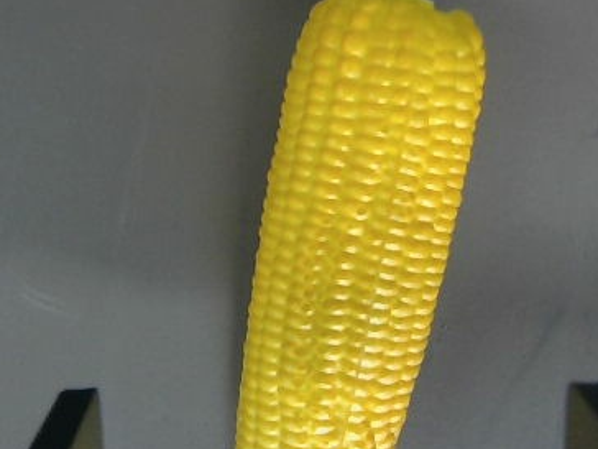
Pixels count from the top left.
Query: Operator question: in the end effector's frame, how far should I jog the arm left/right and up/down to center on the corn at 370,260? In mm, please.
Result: Right 13 mm, up 23 mm
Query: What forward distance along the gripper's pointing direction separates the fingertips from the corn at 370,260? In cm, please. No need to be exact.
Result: 3 cm
